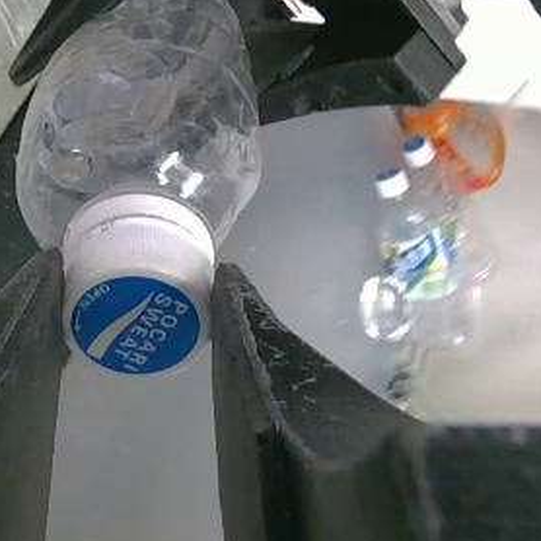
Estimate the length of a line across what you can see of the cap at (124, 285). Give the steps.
True span ~ 2.6 cm
Endpoints: (65, 285), (211, 285)
Apparent span = 211 - 65 = 146 px
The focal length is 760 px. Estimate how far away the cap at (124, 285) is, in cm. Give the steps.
Distance from the camera = focal length * true span / apparent span = 760 * 2.6 / 146 = 13.5 cm
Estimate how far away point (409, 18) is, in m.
0.20
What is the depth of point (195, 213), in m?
0.15
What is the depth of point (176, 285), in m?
0.13
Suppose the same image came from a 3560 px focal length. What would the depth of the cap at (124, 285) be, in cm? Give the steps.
Distance from the camera = focal length * true span / apparent span = 3560 * 2.6 / 146 = 63.4 cm
